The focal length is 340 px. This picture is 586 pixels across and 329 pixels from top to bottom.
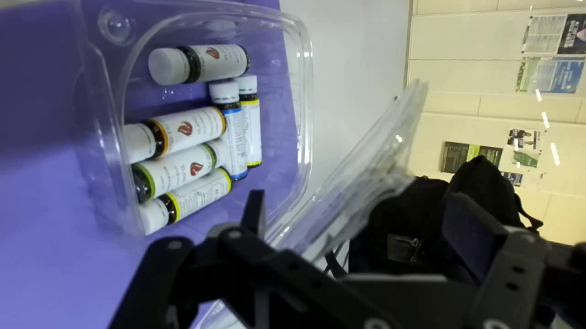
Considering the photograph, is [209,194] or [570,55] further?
[570,55]

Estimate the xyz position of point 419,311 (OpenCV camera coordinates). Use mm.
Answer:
(32, 37, 85)

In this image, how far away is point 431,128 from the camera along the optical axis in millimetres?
4366

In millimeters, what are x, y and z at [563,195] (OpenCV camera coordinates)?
(3218, 351, 4019)

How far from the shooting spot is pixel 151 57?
20.2 centimetres

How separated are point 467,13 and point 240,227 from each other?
428.8 centimetres

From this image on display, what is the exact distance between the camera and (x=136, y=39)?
0.663 ft

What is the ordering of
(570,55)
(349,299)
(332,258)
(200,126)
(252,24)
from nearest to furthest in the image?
(349,299), (200,126), (252,24), (332,258), (570,55)

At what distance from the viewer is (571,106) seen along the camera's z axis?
3.63 m

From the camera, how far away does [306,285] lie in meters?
0.09

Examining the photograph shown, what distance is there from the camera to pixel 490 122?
4.05 m

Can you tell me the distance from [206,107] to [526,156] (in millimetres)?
4775

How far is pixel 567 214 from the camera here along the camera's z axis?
13.310 ft

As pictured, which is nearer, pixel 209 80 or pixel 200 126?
pixel 200 126

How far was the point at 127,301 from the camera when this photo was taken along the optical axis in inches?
3.32

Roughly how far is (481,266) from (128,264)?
0.21 m

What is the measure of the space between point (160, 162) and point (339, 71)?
37.1 cm

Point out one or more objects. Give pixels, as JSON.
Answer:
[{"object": "clear container", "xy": [305, 91]}]
